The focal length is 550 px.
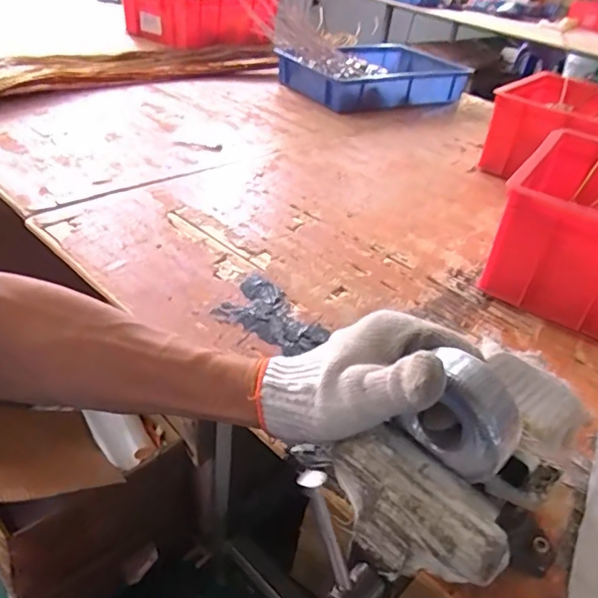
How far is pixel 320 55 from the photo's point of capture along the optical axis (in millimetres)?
1291

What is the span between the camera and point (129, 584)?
1.064 meters

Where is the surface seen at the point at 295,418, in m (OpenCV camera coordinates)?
(-0.002, 0.073, 0.338)

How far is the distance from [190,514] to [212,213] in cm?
64.3

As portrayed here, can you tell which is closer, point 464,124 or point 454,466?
point 454,466

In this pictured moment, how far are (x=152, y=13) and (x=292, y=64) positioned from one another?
515 millimetres

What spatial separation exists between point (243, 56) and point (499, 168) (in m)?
0.833

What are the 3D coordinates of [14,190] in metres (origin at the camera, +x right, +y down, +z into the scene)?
(-0.399, -0.153, 0.776)

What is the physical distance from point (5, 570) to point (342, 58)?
124.1 cm

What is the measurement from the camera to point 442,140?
3.852 feet

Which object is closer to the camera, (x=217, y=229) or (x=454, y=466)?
(x=454, y=466)

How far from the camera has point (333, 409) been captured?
12.65 inches

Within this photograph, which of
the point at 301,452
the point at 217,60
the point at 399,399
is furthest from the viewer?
the point at 217,60

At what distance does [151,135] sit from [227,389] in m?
0.780

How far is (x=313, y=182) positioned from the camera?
92.9cm

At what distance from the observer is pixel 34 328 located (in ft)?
1.198

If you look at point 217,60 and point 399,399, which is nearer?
point 399,399

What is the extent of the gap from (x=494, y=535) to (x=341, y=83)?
1.110 m

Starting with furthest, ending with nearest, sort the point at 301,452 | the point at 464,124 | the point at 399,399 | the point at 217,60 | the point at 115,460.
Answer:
1. the point at 217,60
2. the point at 464,124
3. the point at 115,460
4. the point at 301,452
5. the point at 399,399

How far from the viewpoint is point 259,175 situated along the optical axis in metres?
0.912

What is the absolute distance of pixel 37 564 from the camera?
88.4cm

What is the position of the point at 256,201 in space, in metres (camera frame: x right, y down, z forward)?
(-0.065, -0.150, 0.849)

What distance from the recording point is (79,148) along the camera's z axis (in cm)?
92.2
